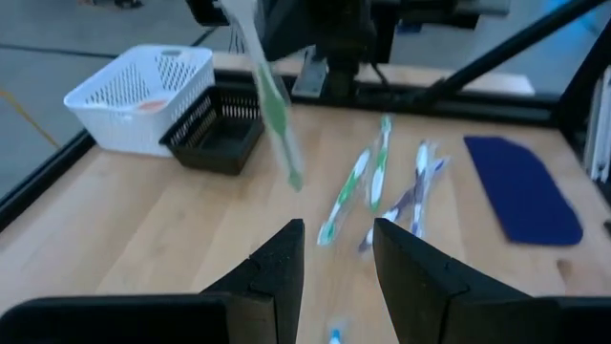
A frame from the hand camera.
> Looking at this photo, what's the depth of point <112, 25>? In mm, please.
3125
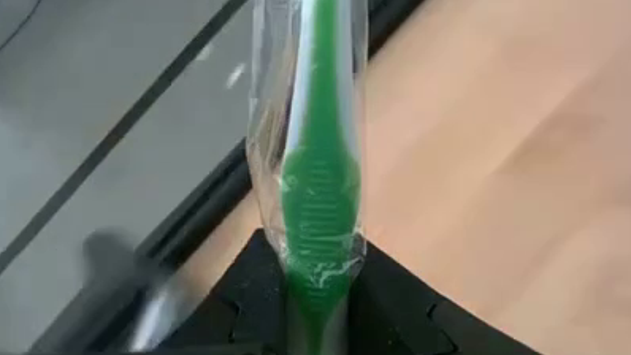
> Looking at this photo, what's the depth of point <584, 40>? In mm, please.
296
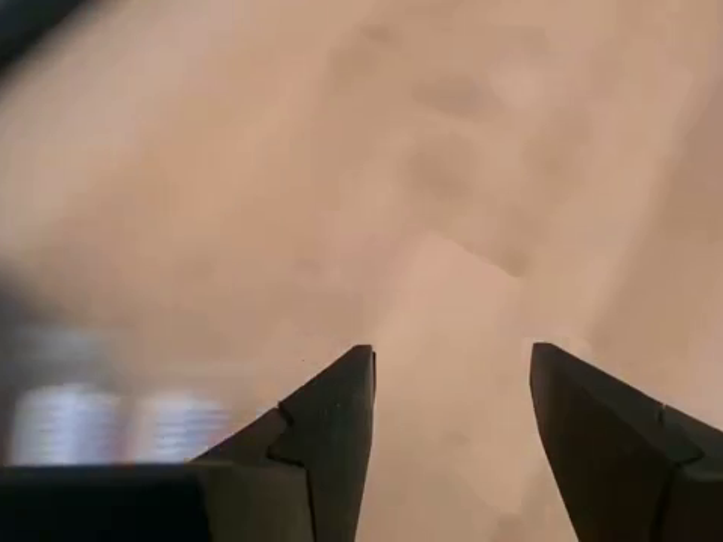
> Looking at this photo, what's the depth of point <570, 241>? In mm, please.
240
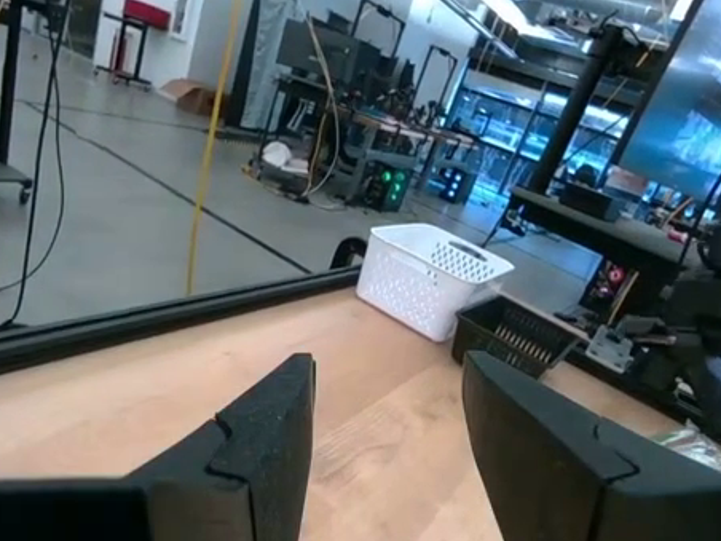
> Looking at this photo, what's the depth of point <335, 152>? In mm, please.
4860
